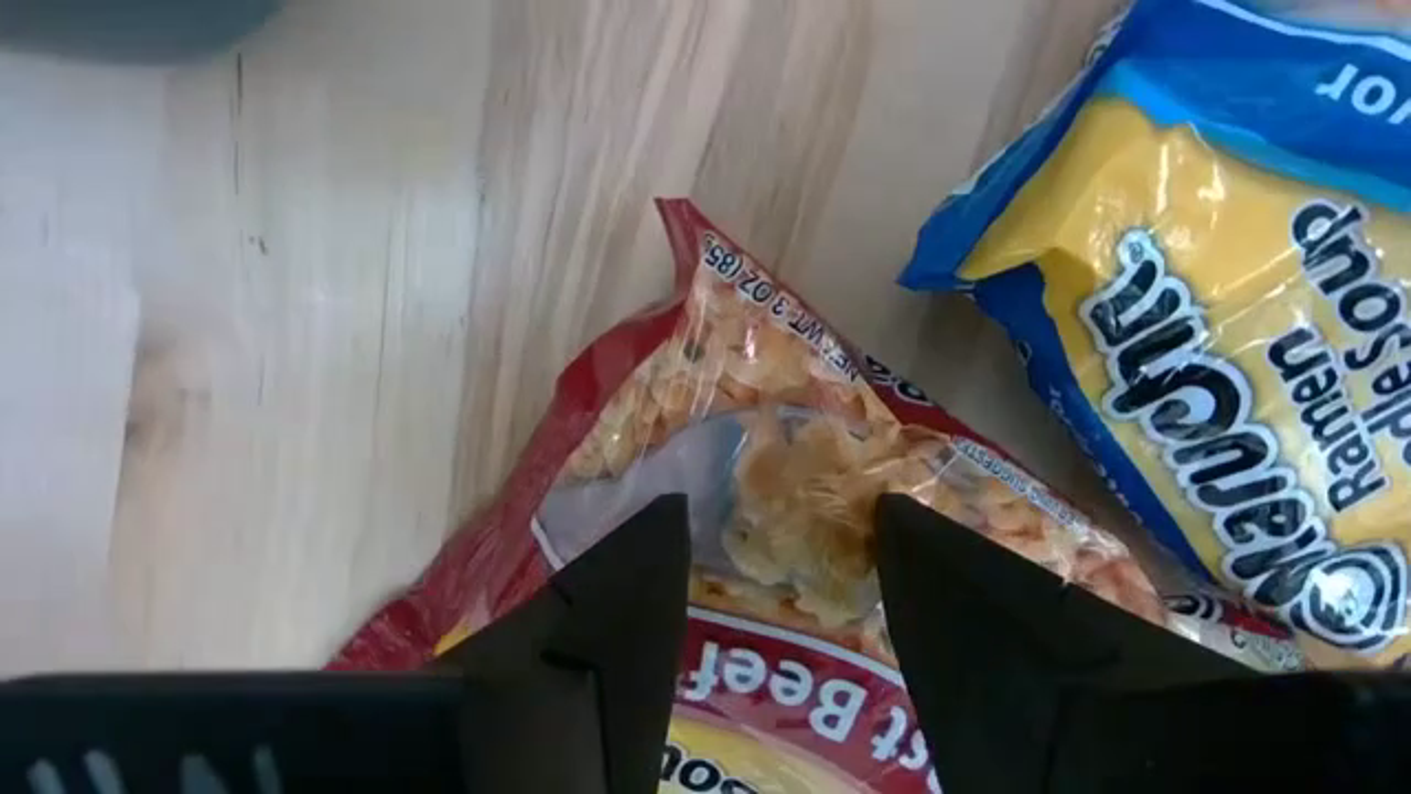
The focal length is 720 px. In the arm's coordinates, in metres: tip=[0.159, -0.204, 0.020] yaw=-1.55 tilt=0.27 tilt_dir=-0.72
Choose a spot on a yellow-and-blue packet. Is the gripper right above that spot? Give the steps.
Yellow-and-blue packet: at (1202, 356)
Spot straight below the gripper: (777, 528)
Error right in the image: about 0.066 m
Error up in the image: about 0.026 m
Image right, in the arm's axes = (cos(yaw), sin(yaw)) = (cos(-1.55), sin(-1.55)) = (0.021, -1.000)
Image up, in the arm's axes = (-sin(yaw), cos(yaw)) = (1.000, 0.021)
Move = error right * image right + error up * image up = 0.066 * (0.021, -1.000) + 0.026 * (1.000, 0.021) = (0.027, -0.065) m
Target = tip + move = (0.159, -0.204) + (0.027, -0.065) = (0.186, -0.269) m
Length of the move = sqrt(0.027^2 + (-0.065)^2) = 0.070 m
Lined up (within 0.02 m)? 0.070 >= 0.02, so no
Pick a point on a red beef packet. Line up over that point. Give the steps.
Red beef packet: at (772, 473)
Spot straight below the gripper: (777, 528)
Error right in the image: about -0.002 m
Error up in the image: about 0.009 m
Image right, in the arm's axes = (cos(yaw), sin(yaw)) = (cos(-1.55), sin(-1.55)) = (0.021, -1.000)
Image up, in the arm's axes = (-sin(yaw), cos(yaw)) = (1.000, 0.021)
Move = error right * image right + error up * image up = -0.002 * (0.021, -1.000) + 0.009 * (1.000, 0.021) = (0.009, 0.002) m
Target = tip + move = (0.159, -0.204) + (0.009, 0.002) = (0.168, -0.202) m
Length of the move = sqrt(0.009^2 + 0.002^2) = 0.009 m
Lined up before the move (within 0.02 m)? 0.009 < 0.02, so yes
